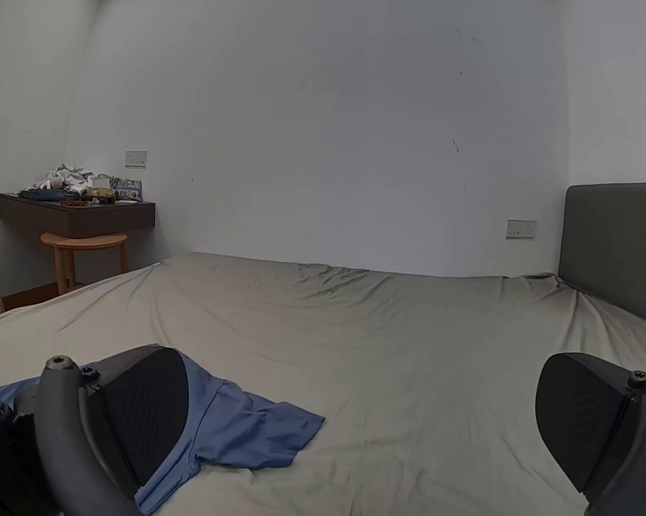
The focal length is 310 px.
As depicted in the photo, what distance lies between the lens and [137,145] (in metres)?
1.586

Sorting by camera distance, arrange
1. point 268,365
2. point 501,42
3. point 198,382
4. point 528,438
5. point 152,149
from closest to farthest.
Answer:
point 528,438, point 198,382, point 268,365, point 501,42, point 152,149

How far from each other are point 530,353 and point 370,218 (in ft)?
3.166

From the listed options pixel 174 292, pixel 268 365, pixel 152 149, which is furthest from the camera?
pixel 152 149

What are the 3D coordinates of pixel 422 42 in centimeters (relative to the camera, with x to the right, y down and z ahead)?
(48.2, -108.1, 124.0)

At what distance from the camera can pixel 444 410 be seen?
0.521 m

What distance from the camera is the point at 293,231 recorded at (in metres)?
1.537

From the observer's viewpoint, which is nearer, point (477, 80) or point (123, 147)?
point (477, 80)

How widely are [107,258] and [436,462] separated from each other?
1566 millimetres

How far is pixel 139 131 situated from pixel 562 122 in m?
2.439

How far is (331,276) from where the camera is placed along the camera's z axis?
1.389 m

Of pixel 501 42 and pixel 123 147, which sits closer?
pixel 501 42

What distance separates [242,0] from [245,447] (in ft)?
6.509

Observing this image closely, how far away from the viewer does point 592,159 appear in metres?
1.046

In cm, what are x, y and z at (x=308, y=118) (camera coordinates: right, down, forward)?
(-8.2, -67.5, 141.1)

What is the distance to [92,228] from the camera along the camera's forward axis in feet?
3.973

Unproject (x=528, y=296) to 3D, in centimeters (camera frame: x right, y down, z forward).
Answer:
(84.2, 19.7, 110.5)

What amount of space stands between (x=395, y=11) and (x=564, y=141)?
1168 mm

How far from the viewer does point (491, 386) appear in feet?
1.884

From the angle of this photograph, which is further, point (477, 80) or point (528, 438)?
point (477, 80)

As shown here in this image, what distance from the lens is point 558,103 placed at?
3.865 feet

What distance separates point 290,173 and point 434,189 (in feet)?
2.325

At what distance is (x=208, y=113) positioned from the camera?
1.481 metres
